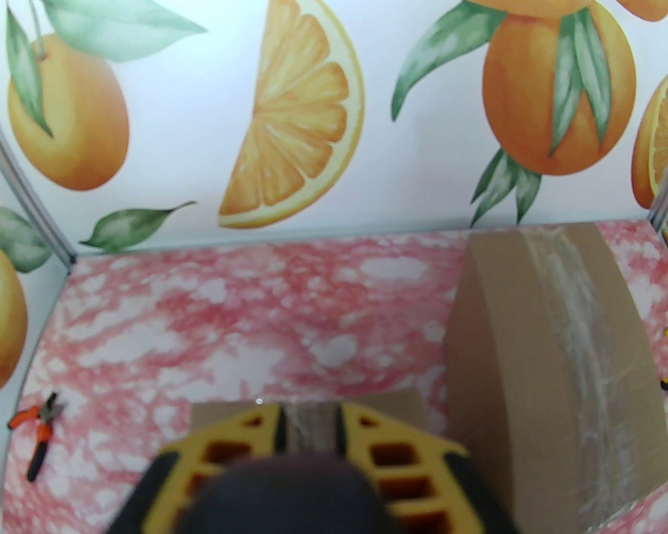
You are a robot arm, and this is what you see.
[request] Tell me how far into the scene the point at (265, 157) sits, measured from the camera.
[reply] I'd estimate 42.7 cm.
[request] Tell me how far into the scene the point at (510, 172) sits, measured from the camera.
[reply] I'd estimate 40.4 cm.
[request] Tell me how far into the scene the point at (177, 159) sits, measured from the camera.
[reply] I'd estimate 43.6 cm.
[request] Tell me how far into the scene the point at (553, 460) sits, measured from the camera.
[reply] I'd estimate 11.8 cm.
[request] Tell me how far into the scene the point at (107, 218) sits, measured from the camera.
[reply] I'd estimate 52.6 cm.
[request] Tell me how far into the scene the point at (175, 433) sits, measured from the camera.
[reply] I'd estimate 32.1 cm.
